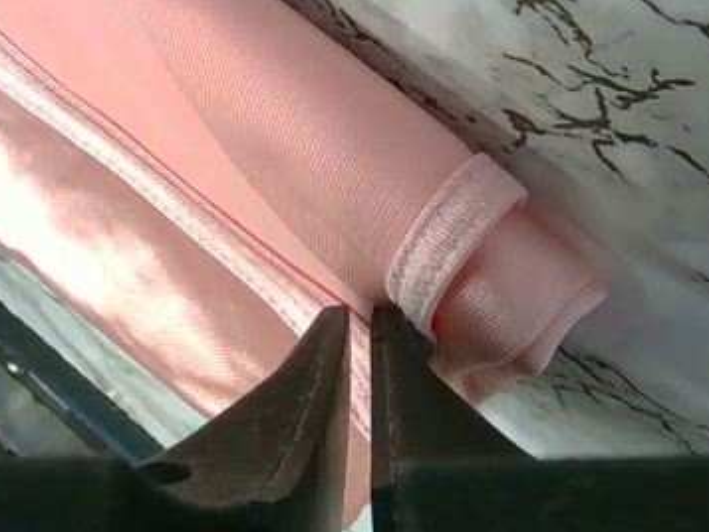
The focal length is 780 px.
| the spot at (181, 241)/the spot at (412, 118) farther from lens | the spot at (181, 241) |
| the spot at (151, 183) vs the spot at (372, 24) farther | the spot at (151, 183) |
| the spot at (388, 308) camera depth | 131 millimetres |
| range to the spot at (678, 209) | 93 millimetres |
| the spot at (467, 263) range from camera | 109 millimetres |
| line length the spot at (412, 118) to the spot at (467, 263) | 22 millimetres |
